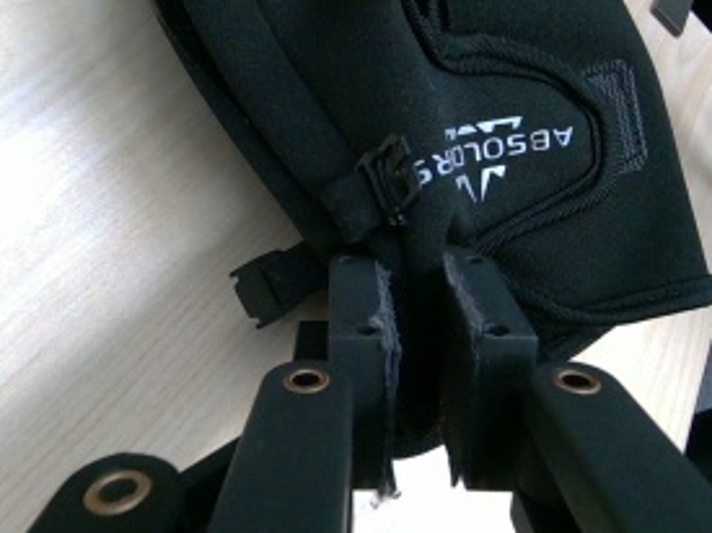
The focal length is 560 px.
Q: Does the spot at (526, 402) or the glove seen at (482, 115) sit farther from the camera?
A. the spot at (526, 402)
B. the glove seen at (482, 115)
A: B
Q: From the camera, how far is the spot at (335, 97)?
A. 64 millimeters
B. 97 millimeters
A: B
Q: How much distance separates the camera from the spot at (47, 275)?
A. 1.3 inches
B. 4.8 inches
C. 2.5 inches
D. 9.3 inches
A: B
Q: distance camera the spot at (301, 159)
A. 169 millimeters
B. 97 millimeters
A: B
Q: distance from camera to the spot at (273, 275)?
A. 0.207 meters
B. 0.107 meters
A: B
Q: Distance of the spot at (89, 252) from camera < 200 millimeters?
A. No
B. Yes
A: B
